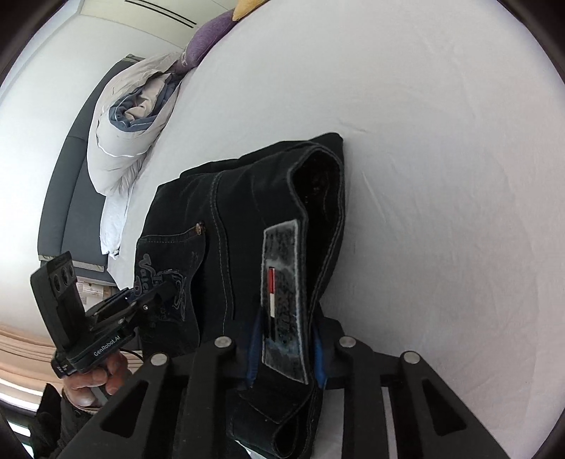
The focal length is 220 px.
What's the straight distance from the spot at (403, 218) over to the spot at (374, 207)? (Unit: meters)
approximately 0.018m
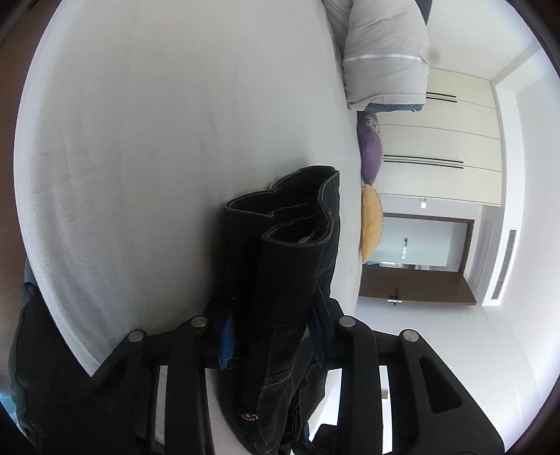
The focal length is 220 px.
What's the straight distance from the spot at (382, 183) over to the spot at (429, 330)? (Unit: meters)
approximately 1.690m
